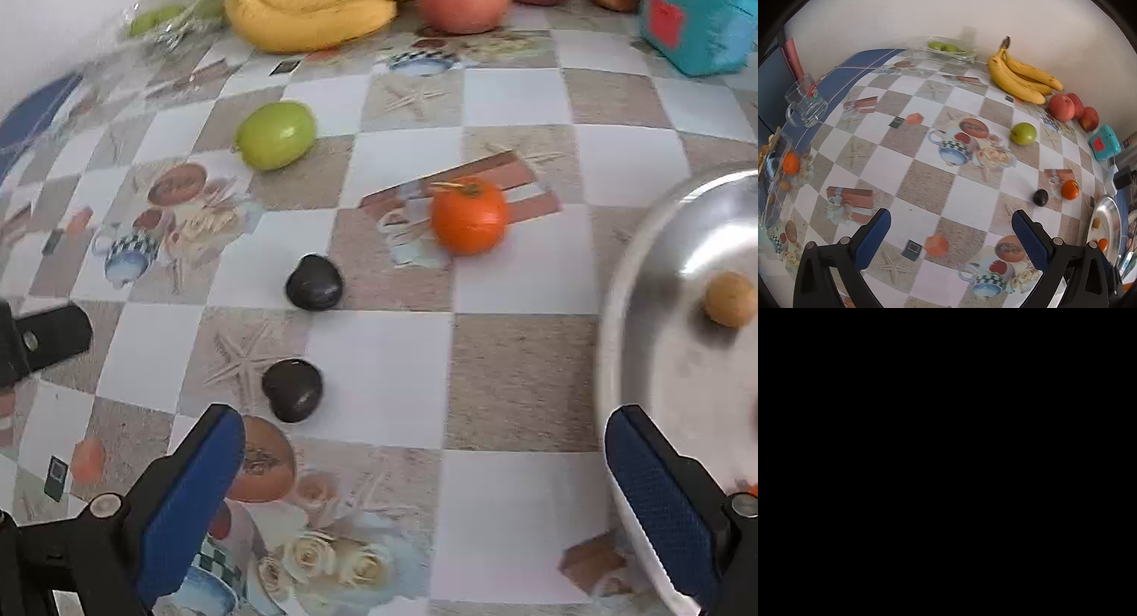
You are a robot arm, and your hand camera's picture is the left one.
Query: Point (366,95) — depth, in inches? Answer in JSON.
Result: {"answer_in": 11.3}
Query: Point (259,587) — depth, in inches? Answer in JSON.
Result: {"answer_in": 6.5}
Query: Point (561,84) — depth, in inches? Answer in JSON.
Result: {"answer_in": 10.0}
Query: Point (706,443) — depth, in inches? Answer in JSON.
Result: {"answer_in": 5.8}
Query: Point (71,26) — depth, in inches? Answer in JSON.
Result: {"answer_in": 18.1}
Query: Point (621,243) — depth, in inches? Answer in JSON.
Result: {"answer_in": 7.8}
